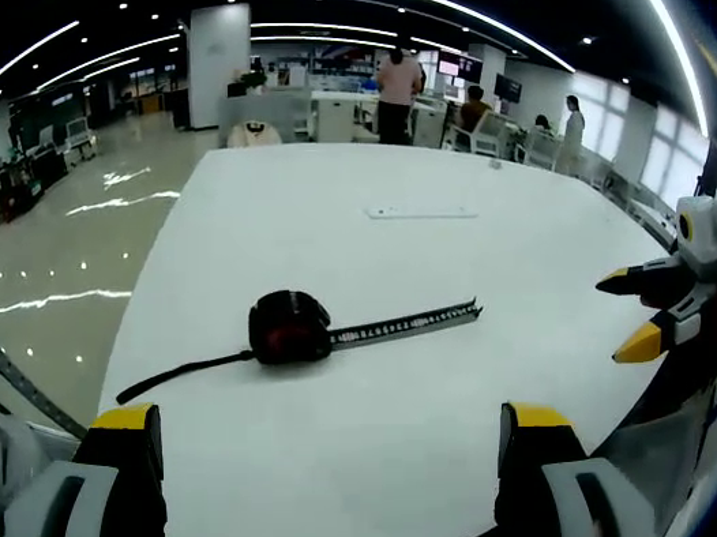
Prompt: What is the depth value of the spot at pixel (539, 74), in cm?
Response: Roughly 453.4 cm.

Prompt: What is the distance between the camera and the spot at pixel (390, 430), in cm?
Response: Roughly 26.8 cm.

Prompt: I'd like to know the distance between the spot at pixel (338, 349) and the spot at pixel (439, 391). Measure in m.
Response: roughly 0.132 m

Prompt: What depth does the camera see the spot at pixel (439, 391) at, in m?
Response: 0.309 m, roughly.

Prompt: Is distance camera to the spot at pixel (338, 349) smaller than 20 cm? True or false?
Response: false

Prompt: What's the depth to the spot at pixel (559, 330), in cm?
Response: Estimated at 40.4 cm.

